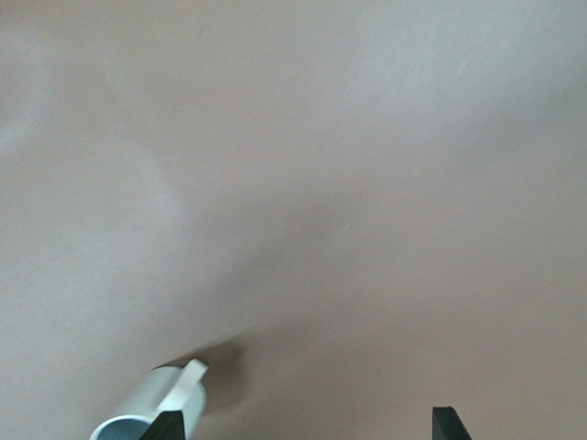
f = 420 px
Query: How much more must the gripper move forward for its fingers to be level with the cup seen at column 141, row 417?
Result: 20.0 cm
Query: For the next grasp on the cup seen at column 141, row 417, shift left or shift right?
Result: left
Query: Tell me the up/down offset of the cup seen at column 141, row 417 relative to the end effector's line of sight in the wrist image.
Result: down by 10.4 cm
